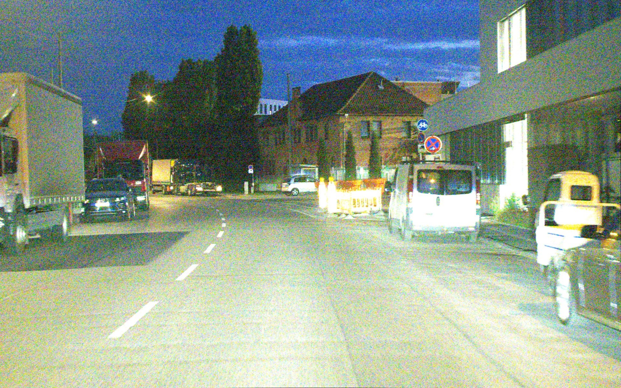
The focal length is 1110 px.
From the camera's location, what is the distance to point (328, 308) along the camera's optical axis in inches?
526

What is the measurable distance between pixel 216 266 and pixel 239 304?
20.6 feet

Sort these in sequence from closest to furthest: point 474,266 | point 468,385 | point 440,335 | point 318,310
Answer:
1. point 468,385
2. point 440,335
3. point 318,310
4. point 474,266

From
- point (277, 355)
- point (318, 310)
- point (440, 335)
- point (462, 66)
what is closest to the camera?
point (277, 355)

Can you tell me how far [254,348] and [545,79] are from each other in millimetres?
25245

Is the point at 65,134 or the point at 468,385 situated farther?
the point at 65,134

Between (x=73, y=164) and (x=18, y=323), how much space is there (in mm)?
16132

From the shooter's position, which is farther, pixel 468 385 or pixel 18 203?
pixel 18 203

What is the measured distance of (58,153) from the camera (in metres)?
26.0

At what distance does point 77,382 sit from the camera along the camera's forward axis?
27.9ft

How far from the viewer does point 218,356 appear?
32.3 ft

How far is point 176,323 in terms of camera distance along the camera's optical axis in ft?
39.5

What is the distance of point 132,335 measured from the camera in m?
11.0

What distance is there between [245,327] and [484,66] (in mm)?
28174

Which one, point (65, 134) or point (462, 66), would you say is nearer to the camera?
point (65, 134)

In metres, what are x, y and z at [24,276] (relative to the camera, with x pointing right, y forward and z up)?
(-4.88, 19.05, -1.47)

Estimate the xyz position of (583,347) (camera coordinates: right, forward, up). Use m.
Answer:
(2.59, 10.44, -1.48)

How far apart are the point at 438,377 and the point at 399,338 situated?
2237mm

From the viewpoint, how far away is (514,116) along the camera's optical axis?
38.6 meters

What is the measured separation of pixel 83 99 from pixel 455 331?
2021cm

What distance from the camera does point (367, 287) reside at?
16127 millimetres

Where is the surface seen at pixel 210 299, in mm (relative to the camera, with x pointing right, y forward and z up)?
(-1272, 14416, -1416)

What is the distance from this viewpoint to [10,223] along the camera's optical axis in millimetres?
22327
